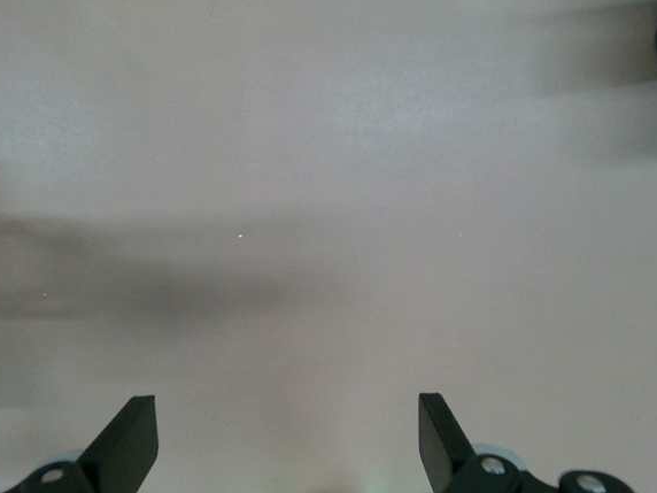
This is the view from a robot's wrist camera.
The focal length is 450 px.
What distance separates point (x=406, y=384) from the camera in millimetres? 678mm or so.
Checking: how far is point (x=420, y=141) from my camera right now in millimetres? 603mm.
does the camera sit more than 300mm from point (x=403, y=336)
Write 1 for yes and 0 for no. 1
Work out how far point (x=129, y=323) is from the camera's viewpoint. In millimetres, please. The camera is 666mm from point (x=129, y=323).
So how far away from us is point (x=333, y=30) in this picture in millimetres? Estimated at 575mm.
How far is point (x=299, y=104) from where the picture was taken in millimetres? Estimated at 596mm.
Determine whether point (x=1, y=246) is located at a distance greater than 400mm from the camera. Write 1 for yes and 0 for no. 1
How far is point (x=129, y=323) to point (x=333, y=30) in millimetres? Straight line: 513mm.
